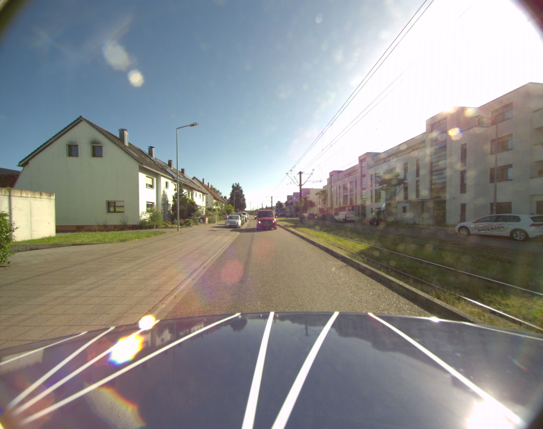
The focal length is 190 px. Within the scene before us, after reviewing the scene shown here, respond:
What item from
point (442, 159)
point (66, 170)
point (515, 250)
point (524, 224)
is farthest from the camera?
point (442, 159)

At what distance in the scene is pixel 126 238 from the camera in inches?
426

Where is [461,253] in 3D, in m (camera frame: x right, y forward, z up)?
(6.99, 7.05, -1.36)

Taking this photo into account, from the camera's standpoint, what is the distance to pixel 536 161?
1626cm

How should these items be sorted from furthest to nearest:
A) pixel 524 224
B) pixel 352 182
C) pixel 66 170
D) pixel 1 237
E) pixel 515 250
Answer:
pixel 352 182 → pixel 66 170 → pixel 524 224 → pixel 515 250 → pixel 1 237

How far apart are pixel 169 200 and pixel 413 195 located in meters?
32.8

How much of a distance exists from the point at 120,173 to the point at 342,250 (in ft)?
70.8

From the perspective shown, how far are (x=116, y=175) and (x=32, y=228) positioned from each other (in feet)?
32.1

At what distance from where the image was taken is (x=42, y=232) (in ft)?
35.4

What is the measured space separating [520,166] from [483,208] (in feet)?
14.3

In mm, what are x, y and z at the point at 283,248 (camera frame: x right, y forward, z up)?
(528, 8777, -1443)

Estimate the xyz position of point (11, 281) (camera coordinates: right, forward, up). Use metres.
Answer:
(-6.13, 4.48, -1.52)

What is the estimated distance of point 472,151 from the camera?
19.1 metres

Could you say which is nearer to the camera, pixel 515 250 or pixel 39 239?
pixel 515 250

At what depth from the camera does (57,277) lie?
4.77m

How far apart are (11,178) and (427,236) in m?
44.4

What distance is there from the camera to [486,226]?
1154 centimetres

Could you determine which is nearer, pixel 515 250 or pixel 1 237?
pixel 1 237

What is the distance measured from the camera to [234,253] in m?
8.17

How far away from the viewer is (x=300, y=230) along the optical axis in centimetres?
1684

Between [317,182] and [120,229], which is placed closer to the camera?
[120,229]

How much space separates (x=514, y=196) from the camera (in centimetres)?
1721

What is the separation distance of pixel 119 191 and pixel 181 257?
1681 centimetres
